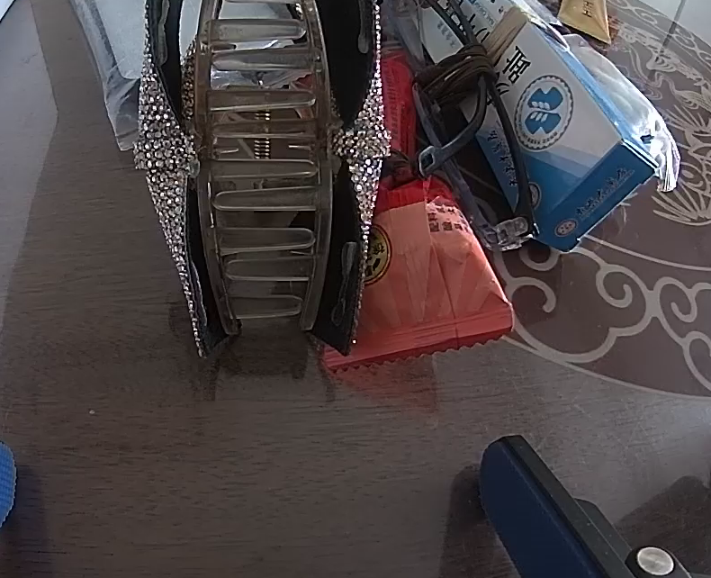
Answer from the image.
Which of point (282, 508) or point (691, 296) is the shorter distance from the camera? point (282, 508)
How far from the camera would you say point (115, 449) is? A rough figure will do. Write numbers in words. eleven centimetres
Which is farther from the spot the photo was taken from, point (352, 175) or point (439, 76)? point (439, 76)
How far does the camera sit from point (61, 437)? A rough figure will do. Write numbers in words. eleven centimetres
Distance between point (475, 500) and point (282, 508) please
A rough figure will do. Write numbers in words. four centimetres
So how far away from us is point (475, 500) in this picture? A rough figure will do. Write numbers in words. twelve centimetres
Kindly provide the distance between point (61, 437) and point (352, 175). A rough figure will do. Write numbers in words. eight centimetres
